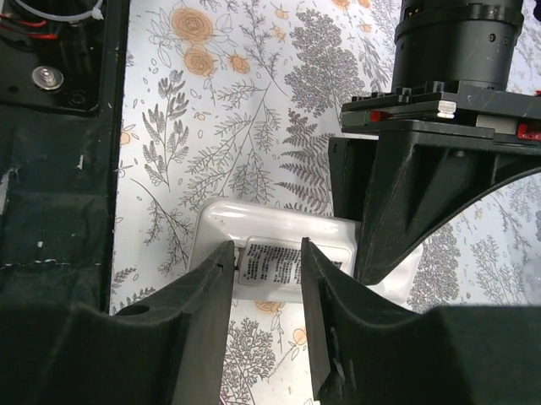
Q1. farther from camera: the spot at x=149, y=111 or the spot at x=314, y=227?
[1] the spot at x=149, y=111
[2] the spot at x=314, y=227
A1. [1]

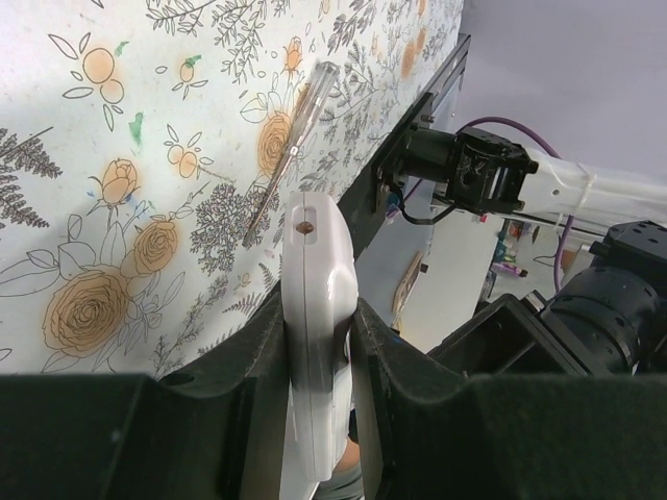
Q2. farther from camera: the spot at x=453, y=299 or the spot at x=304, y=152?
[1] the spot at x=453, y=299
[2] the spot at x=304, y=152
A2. [1]

